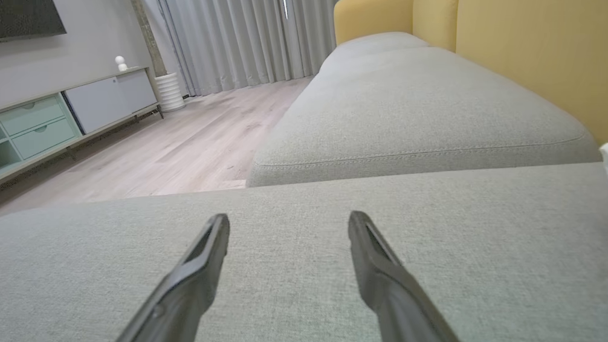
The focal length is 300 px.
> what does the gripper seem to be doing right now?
it's hovering open over the grey seat without holding anything.
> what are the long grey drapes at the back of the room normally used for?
covering a window
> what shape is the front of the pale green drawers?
rectangular
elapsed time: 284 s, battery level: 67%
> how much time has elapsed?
284 seconds have elapsed.
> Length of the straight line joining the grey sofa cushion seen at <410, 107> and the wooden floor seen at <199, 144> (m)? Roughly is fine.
1.6
